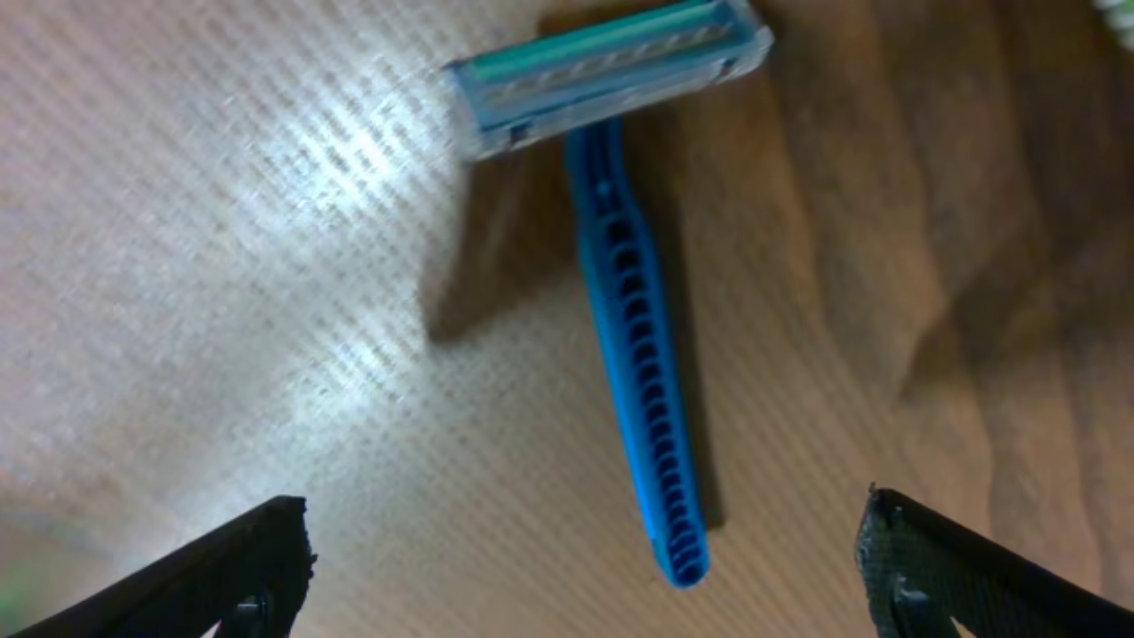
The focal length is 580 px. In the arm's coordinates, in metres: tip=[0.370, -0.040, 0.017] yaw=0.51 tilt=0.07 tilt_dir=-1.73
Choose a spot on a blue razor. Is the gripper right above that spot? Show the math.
Blue razor: pixel (550, 87)
Spot straight below the gripper: (574, 411)
Offset right in the picture ≈ -0.003 m
Offset up in the picture ≈ 0.066 m
Picture right, in the arm's axes = (cos(yaw), sin(yaw)) = (cos(0.51), sin(0.51)) = (0.873, 0.488)
Picture up, in the arm's axes = (-sin(yaw), cos(yaw)) = (-0.488, 0.873)
Move = offset right × picture right + offset up × picture up = -0.003 × (0.873, 0.488) + 0.066 × (-0.488, 0.873) = (-0.035, 0.056) m
Goal = tip + move = (0.370, -0.040) + (-0.035, 0.056) = (0.335, 0.016) m
Length of the move = √((-0.035)² + 0.056²) = 0.066 m
Lined up (within 0.02 m)? 0.066 ≥ 0.02, so no
